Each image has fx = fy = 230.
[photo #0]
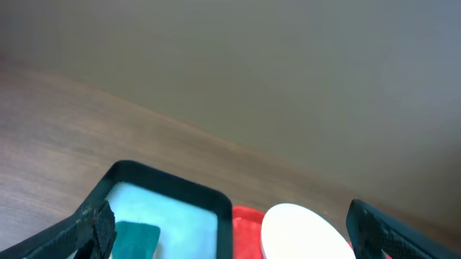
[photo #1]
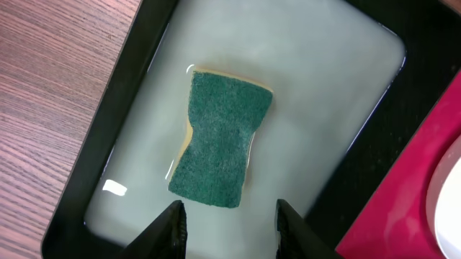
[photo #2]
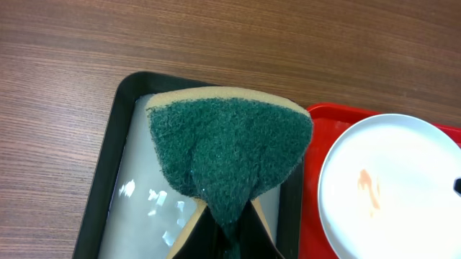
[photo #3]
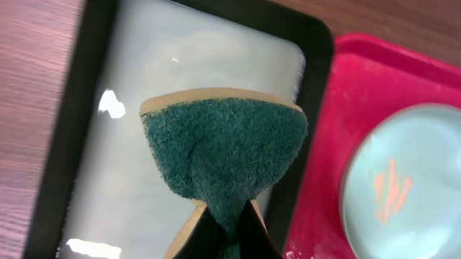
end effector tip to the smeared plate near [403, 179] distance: 24.2cm.
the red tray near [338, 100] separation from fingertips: 18.7cm.
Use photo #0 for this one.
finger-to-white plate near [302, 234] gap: 38.1cm.
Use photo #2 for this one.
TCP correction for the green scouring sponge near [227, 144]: 0.0cm left, then 3.6cm up.
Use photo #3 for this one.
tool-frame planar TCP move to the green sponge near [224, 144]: 0.1cm left, then 3.0cm up.
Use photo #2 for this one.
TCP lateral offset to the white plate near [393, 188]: 19.1cm right.
